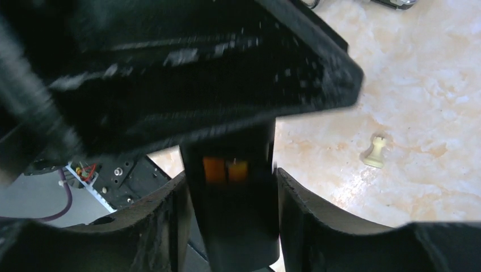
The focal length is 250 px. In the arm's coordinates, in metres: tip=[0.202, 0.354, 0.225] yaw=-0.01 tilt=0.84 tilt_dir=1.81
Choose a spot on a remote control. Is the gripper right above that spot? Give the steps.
Remote control: pixel (236, 238)
Going straight down, the gripper lands at: (234, 171)
Gap right in the image ≈ 0.010 m
Gap up in the image ≈ -0.027 m
Image right, in the arm's axes = (cos(yaw), sin(yaw)) = (cos(-0.01), sin(-0.01)) = (1.000, -0.010)
Image up, in the arm's axes = (-sin(yaw), cos(yaw)) = (0.010, 1.000)
Move = gap right × image right + gap up × image up = 0.010 × (1.000, -0.010) + (-0.027) × (0.010, 1.000) = (0.010, -0.027) m
New position = tip + move = (0.202, 0.354) + (0.010, -0.027) = (0.212, 0.327) m
Length of the move = √(0.010² + (-0.027)²) = 0.029 m
Lined up (within 0.02 m)? 0.029 ≥ 0.02, so no
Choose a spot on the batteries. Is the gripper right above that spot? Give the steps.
Batteries: pixel (226, 170)
Going straight down, the gripper lands at: (234, 171)
Gap right in the image ≈ 0.010 m (measured in the arm's xy plane; from this camera angle, the point appears left of the landing spot)
Gap up in the image ≈ 0.010 m
Image right, in the arm's axes = (cos(yaw), sin(yaw)) = (cos(-0.01), sin(-0.01)) = (1.000, -0.010)
Image up, in the arm's axes = (-sin(yaw), cos(yaw)) = (0.010, 1.000)
Move = gap right × image right + gap up × image up = 0.010 × (1.000, -0.010) + 0.010 × (0.010, 1.000) = (0.010, 0.010) m
New position = tip + move = (0.202, 0.354) + (0.010, 0.010) = (0.212, 0.364) m
Length of the move = √(0.010² + 0.010²) = 0.014 m
Lined up (within 0.02 m)? 0.014 < 0.02, so yes
